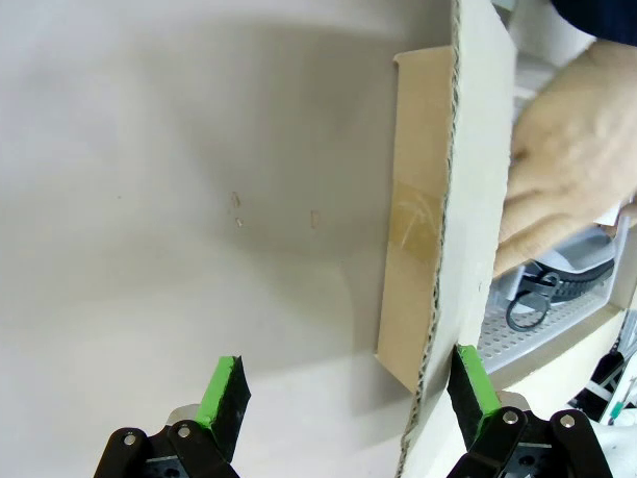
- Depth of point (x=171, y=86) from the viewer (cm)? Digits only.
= 19.6
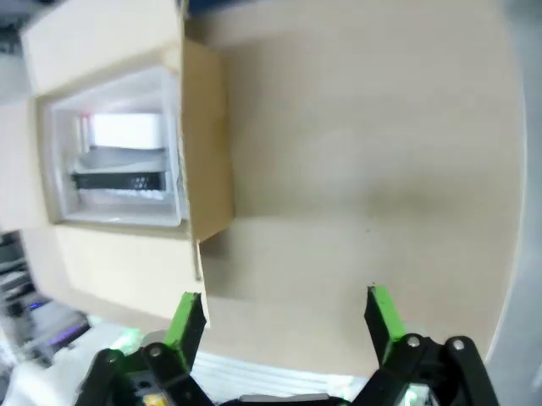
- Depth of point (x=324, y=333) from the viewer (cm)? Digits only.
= 44.9
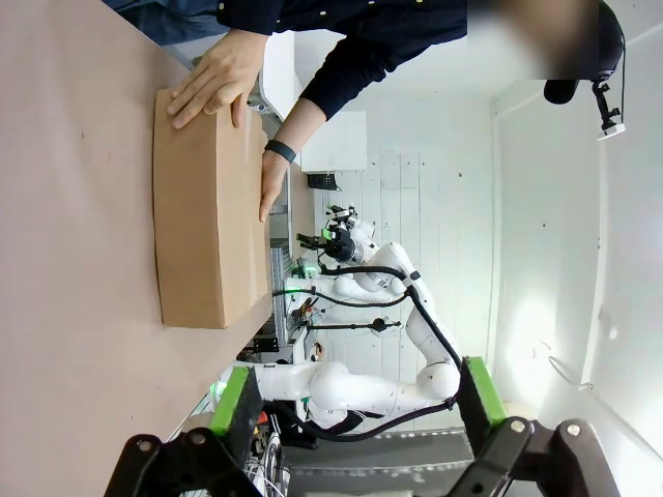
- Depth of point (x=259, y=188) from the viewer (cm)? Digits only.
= 70.6
